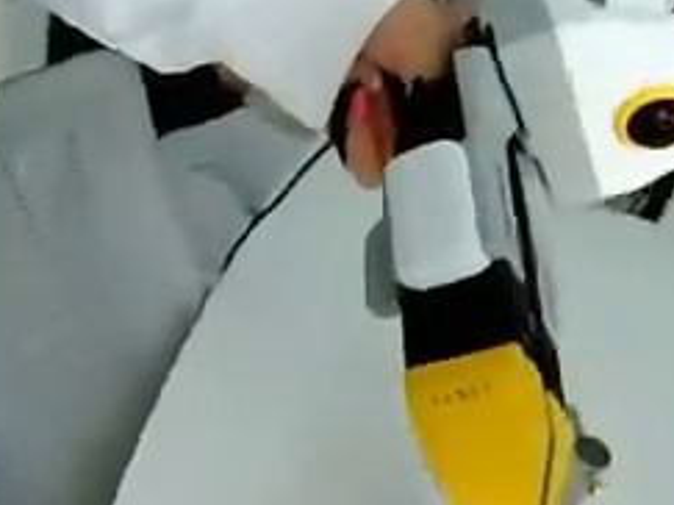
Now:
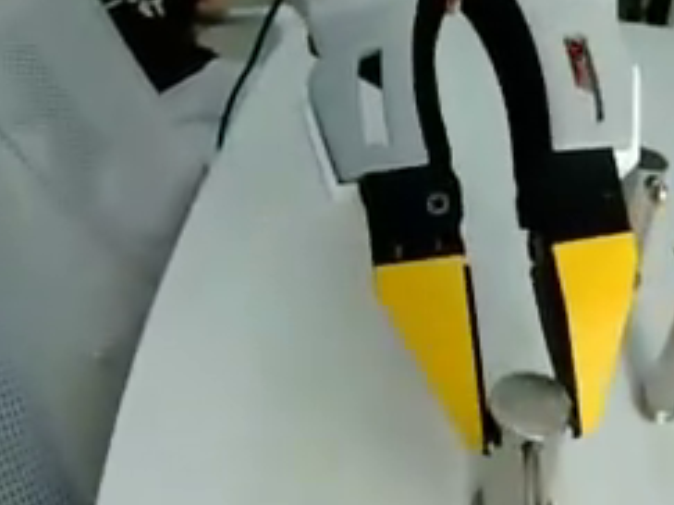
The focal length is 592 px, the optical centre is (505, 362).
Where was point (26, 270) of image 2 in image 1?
[34, 363]
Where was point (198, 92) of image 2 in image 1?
[216, 135]
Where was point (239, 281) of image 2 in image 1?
[221, 430]
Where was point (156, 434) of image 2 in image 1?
out of view
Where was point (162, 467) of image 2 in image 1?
out of view
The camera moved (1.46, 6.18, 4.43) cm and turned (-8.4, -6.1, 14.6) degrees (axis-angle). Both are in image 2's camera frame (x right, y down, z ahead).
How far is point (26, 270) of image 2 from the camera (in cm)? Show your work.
In image 1: (34, 363)
Lens distortion: too large to triangulate
Depth by eye: about 19.5 cm
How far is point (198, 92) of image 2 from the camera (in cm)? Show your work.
In image 1: (216, 135)
Lens distortion: too large to triangulate
Depth by eye: about 79.0 cm
